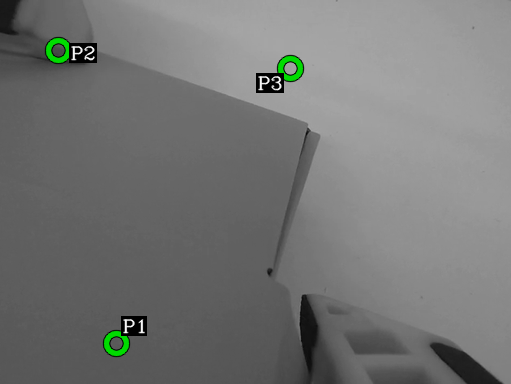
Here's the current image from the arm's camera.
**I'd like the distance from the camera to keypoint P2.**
Looks like 12.2 centimetres.

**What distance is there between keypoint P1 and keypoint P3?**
Just about 20.7 centimetres.

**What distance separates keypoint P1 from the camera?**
6.5 centimetres or so.

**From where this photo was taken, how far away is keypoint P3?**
Looks like 22.6 centimetres.

